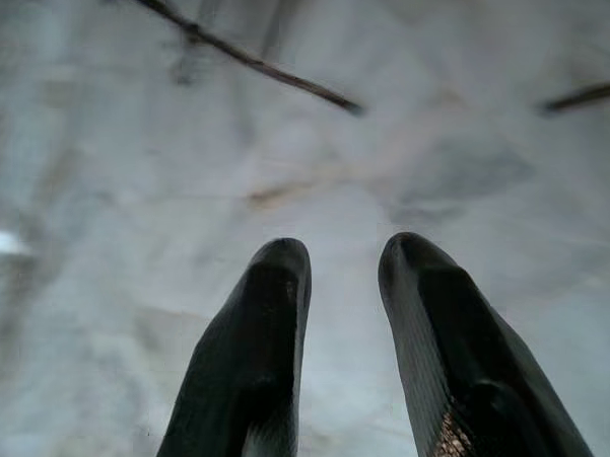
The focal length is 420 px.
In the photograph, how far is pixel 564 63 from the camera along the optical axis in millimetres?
763

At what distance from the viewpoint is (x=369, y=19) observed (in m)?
0.961

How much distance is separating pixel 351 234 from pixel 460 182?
9.44 inches

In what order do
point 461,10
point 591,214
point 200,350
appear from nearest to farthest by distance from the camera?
point 200,350
point 591,214
point 461,10

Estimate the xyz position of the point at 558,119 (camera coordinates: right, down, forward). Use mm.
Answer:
(473, -205, 755)

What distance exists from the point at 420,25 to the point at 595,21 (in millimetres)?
325

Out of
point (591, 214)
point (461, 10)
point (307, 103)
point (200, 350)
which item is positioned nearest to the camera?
point (200, 350)

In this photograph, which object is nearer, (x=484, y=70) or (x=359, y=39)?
(x=484, y=70)

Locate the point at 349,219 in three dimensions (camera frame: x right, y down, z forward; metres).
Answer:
(0.095, -0.019, 0.882)

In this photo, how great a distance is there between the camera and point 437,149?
2.686 feet

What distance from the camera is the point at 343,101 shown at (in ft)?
3.085

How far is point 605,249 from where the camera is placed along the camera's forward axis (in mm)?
726

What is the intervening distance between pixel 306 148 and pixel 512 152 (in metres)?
0.446

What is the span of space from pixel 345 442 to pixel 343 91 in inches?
29.52

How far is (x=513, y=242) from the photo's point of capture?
2.480ft

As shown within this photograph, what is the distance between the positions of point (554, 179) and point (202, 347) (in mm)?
832

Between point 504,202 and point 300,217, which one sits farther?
point 300,217

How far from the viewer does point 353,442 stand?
0.788 meters

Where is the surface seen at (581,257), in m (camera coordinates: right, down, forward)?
(0.499, 0.053, 0.733)

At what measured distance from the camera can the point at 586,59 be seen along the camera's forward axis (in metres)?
0.753

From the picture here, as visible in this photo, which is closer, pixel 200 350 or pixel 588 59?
pixel 200 350

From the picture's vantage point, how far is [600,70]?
74.4cm

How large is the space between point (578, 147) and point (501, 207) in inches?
6.88
